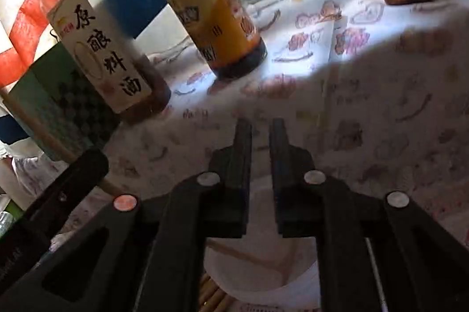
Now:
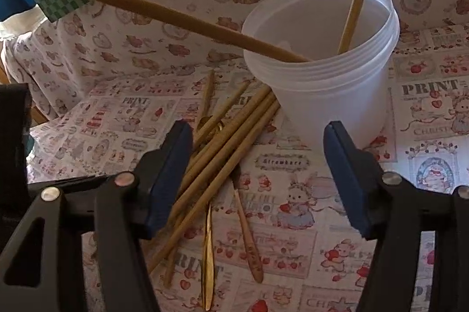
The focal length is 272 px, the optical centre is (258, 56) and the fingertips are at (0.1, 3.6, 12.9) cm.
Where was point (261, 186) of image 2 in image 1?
out of view
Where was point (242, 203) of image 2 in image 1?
out of view
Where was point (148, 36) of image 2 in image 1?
[140, 187]
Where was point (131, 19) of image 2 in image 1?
[122, 172]
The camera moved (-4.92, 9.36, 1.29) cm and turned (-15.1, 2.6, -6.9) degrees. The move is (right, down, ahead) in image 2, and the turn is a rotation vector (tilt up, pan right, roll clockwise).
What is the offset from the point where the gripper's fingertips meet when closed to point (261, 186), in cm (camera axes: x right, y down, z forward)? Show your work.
Match in image 1: out of view, so can't triangulate
Depth by eye ~ 19.1 cm
Right of the camera ~ 0.2 cm
Down from the camera ~ 10.0 cm
From the fingertips = (right, down, depth) - fingertips = (0.2, 10.0, 19.1) - (0.1, 3.6, 12.9) = (0.1, 6.4, 6.2) cm
Between the fingers? no
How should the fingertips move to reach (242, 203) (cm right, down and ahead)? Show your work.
Match in image 1: out of view, so can't triangulate
Depth by eye ~ 18.3 cm
Right of the camera ~ -1.2 cm
Down from the camera ~ 11.2 cm
From the fingertips = (right, down, depth) - fingertips = (-1.2, 11.2, 18.3) - (0.1, 3.6, 12.9) = (-1.3, 7.6, 5.4) cm
Between the fingers? no
